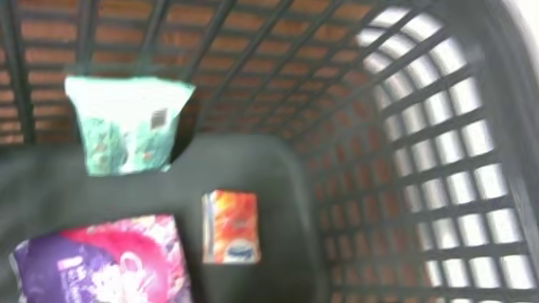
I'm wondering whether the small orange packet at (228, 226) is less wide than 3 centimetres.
Nope.
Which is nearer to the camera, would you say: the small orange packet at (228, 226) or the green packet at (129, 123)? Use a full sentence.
Checking the small orange packet at (228, 226) against the green packet at (129, 123), the one with less depth is the green packet.
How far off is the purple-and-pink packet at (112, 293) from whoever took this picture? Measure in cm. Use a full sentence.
The purple-and-pink packet at (112, 293) lies at roughly 26.3 centimetres from the camera.
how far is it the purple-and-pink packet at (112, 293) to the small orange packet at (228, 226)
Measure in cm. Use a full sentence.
The purple-and-pink packet at (112, 293) and the small orange packet at (228, 226) sit about 13.1 centimetres from each other.
